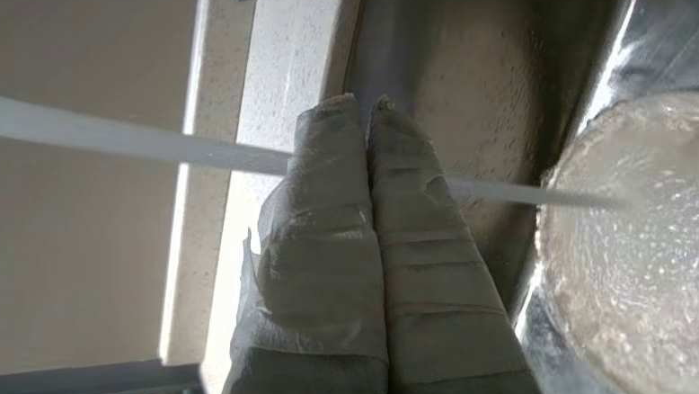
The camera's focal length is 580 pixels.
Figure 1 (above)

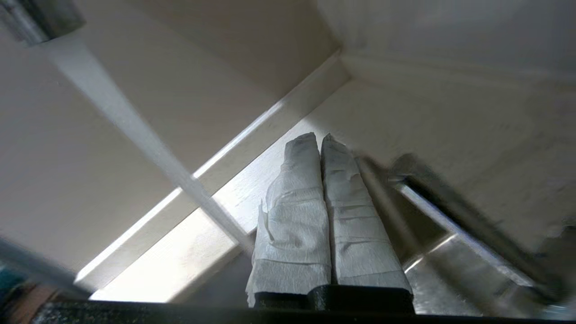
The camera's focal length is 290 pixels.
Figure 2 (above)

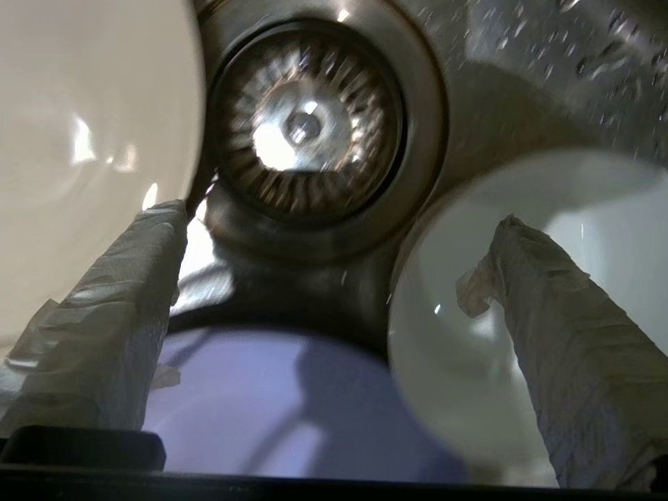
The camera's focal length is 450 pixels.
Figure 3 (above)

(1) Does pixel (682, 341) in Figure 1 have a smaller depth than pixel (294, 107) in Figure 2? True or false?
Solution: true
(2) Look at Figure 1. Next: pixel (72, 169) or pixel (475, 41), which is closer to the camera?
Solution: pixel (475, 41)
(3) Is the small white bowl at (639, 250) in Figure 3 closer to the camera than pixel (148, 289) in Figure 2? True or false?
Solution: true
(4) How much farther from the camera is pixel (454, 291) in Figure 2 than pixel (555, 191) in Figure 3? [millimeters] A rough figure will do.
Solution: 168 millimeters
